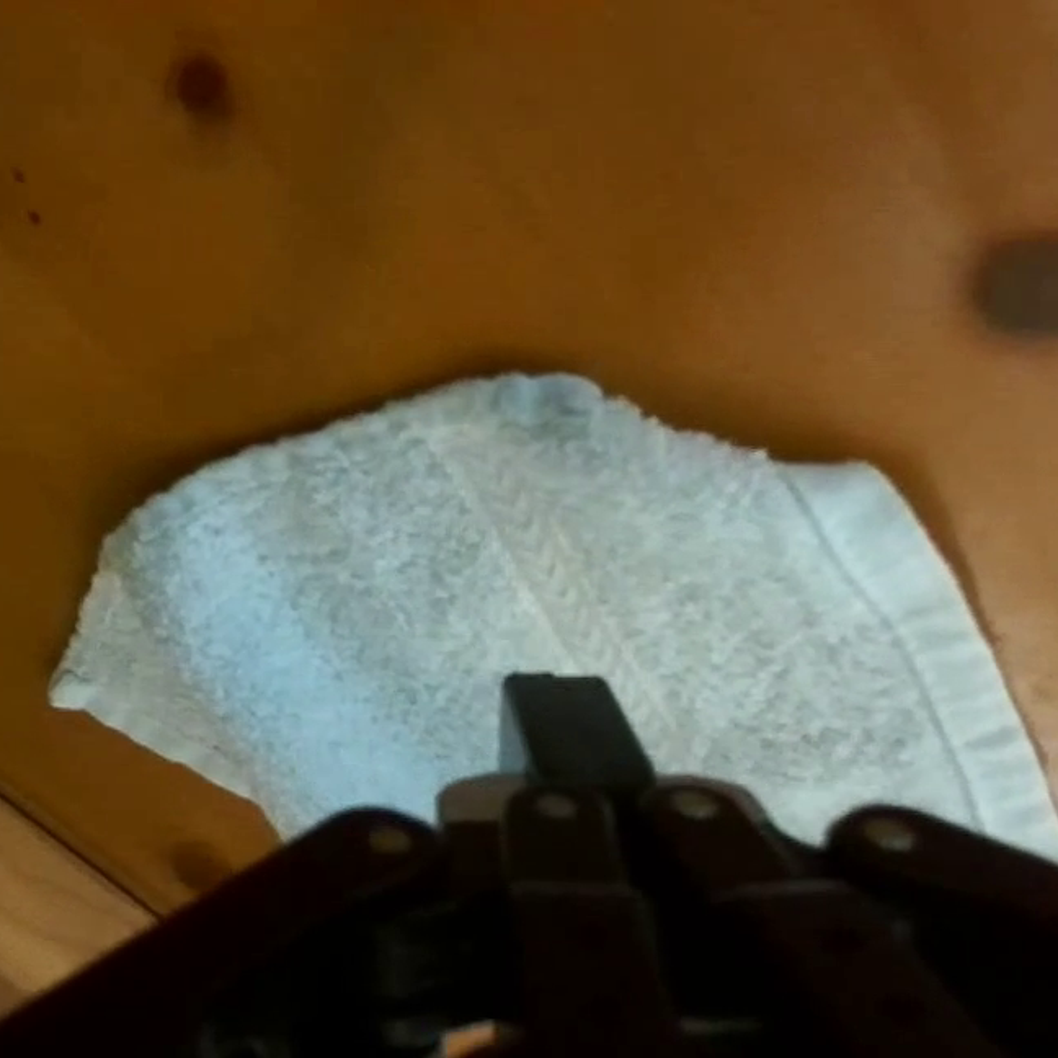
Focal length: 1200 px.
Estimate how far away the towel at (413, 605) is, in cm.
23.8
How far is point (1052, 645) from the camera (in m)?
0.21
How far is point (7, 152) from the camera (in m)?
0.20
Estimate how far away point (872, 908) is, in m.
0.10
